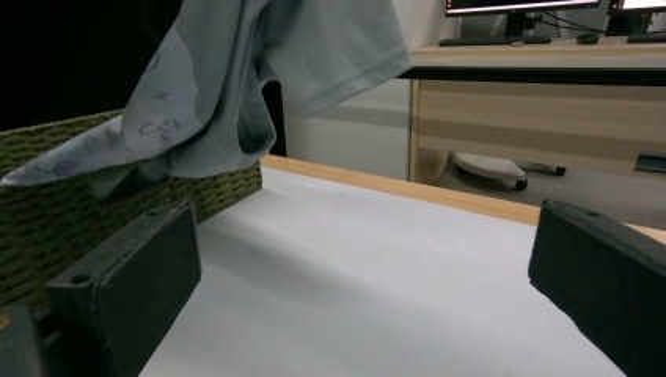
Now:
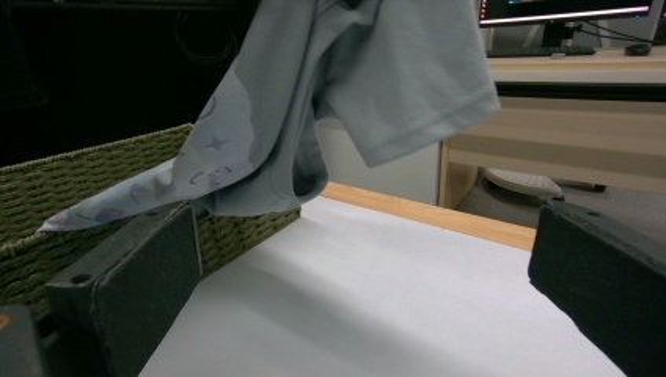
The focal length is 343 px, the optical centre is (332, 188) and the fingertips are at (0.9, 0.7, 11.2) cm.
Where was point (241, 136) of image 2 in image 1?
[186, 90]
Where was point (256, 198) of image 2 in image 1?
[207, 154]
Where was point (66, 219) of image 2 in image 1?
[24, 173]
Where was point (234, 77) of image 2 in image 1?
[175, 34]
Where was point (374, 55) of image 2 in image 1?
[304, 19]
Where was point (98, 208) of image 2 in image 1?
[54, 160]
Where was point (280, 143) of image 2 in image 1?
[224, 100]
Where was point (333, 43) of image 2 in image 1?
[267, 5]
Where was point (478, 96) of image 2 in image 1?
[392, 54]
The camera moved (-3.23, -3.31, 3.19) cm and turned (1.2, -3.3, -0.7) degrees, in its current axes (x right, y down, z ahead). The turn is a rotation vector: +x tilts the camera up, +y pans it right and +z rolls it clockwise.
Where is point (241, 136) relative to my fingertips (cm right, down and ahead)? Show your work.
In image 1: (186, 90)
Lens distortion: small
Without the rotation = (186, 90) rotated by (-1.2, 3.3, 0.7) degrees = (211, 98)
Parallax in y = 98 − 136 = -38 px
Pixels from centre = 98 − 188 = -90 px
Depth = (focal length × move down − pixels from centre × move ahead) ÷ parallax = (343 × (-3.31) − (-90) × 3.19) ÷ (-38) = (-1135.33 − (-287.1)) ÷ (-38) = -848.23 ÷ (-38) = 22.3 cm
Right of the camera = (x − centre x) × depth ÷ focal length = (241 − 332) × 22.3 ÷ 343 = -5.9 cm
Down from the camera = (y − centre y) × depth ÷ focal length = (136 − 188) × 22.3 ÷ 343 = -3.4 cm
Offset = (right, down, depth) − fingertips = (-5.9, -3.4, 22.3) − (0.9, 0.7, 11.2) = (-6.8, -4.1, 11.1) cm
Between the fingers? no
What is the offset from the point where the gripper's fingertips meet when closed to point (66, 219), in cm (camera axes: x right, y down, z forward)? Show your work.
In image 1: (24, 173)
Lens distortion: small
Without the rotation = (24, 173) rotated by (-1.2, 3.3, 0.7) degrees = (58, 177)
Parallax in y = 177 − 219 = -42 px
Pixels from centre = 177 − 188 = -11 px
Depth = (focal length × move down − pixels from centre × move ahead) ÷ parallax = (343 × (-3.31) − (-11) × 3.19) ÷ (-42) = (-1135.33 − (-35.09)) ÷ (-42) = -1100.24 ÷ (-42) = 26.2 cm
Right of the camera ≈ -20.5 cm
Down from the camera ≈ 2.4 cm
Offset = (right, down, depth) − fingertips = (-20.5, 2.4, 26.2) − (0.9, 0.7, 11.2) = (-21.4, 1.7, 15.0) cm
Between the fingers? no
